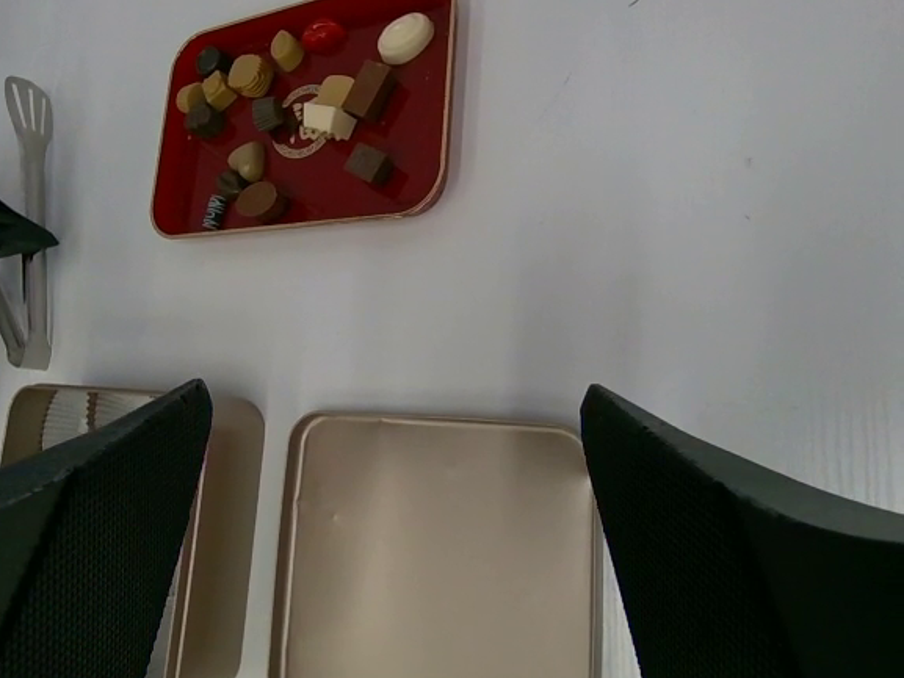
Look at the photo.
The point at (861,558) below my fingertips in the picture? yes
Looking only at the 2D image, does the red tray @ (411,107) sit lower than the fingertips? no
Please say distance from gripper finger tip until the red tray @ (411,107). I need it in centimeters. 29
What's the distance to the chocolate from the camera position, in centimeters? 40
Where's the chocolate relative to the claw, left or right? left
